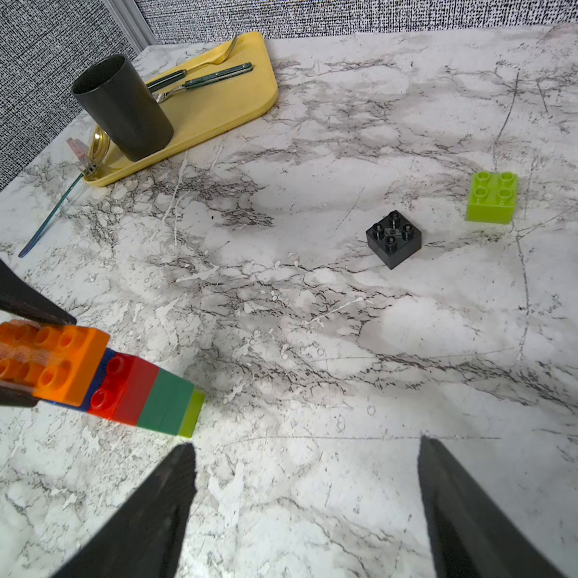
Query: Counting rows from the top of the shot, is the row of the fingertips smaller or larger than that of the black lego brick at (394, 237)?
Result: larger
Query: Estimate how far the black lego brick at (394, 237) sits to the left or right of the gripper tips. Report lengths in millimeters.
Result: right: 69
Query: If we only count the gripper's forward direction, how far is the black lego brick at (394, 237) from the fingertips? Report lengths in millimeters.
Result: 180
